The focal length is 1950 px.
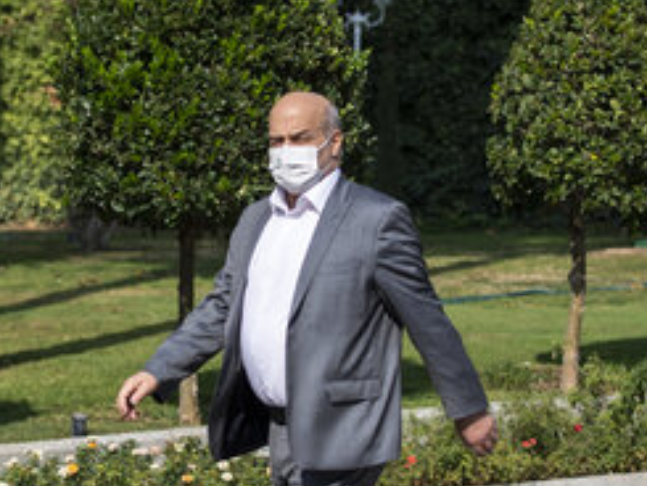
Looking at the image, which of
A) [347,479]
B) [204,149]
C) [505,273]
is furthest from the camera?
[505,273]

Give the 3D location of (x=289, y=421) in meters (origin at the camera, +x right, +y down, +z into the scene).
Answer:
(-0.10, 0.53, 5.79)

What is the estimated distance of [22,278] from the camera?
22.1 metres

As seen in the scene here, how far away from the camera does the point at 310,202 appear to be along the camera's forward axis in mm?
5979

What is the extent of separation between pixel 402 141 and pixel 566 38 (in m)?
14.6

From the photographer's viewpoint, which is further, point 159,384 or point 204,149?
point 204,149

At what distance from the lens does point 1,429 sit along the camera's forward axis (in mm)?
12783

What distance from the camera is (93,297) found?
20.4 metres

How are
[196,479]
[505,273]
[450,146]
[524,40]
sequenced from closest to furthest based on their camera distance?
[196,479] < [524,40] < [505,273] < [450,146]

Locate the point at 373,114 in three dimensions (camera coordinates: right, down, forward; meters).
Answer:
(0.75, -1.91, 29.33)

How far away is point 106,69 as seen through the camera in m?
12.6

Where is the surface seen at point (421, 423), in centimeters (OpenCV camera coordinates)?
(55, 102, 1098)

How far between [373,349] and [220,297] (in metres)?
0.61

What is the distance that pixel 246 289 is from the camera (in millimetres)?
6014

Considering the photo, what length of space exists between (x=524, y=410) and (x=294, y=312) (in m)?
5.41

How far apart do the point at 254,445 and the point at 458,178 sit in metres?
23.1

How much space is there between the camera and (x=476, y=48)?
29003mm

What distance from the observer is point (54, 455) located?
33.3 feet

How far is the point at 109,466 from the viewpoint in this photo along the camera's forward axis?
31.7 ft

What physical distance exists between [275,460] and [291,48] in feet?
22.4

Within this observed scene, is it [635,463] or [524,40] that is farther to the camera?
[524,40]

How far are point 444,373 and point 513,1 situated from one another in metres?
23.4

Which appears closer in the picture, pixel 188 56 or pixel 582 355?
pixel 188 56
